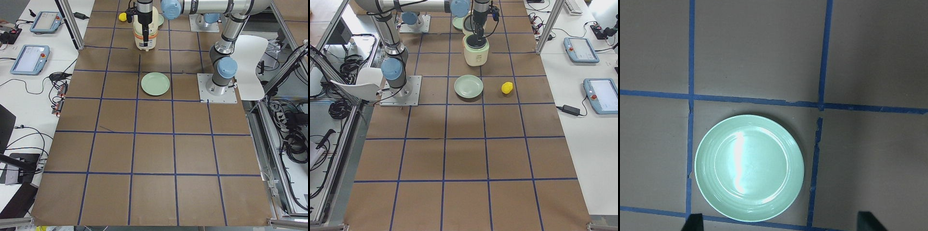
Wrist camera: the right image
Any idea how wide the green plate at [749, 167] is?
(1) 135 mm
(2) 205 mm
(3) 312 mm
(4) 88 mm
2
